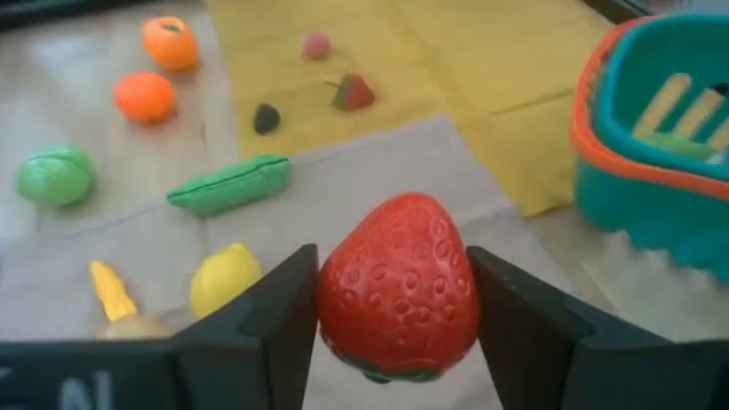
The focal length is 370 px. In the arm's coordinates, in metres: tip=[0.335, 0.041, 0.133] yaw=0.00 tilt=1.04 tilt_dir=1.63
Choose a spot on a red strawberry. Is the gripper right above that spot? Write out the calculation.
Red strawberry: pixel (395, 292)
Going straight down, the gripper lands at: (398, 267)
Offset right in the image: about -0.001 m
Offset up in the image: about -0.016 m
Image right, in the arm's axes = (cos(yaw), sin(yaw)) = (cos(0.00), sin(0.00)) = (1.000, 0.000)
Image up, in the arm's axes = (-sin(yaw), cos(yaw)) = (0.000, 1.000)
Move = offset right * image right + offset up * image up = -0.001 * (1.000, 0.000) + (-0.016) * (0.000, 1.000) = (-0.001, -0.016) m
New position = tip + move = (0.335, 0.041) + (-0.001, -0.016) = (0.334, 0.025) m
Distance to move = sqrt((-0.001)^2 + (-0.016)^2) = 0.016 m
Lined up (within 0.02 m)? 0.016 < 0.02, so yes
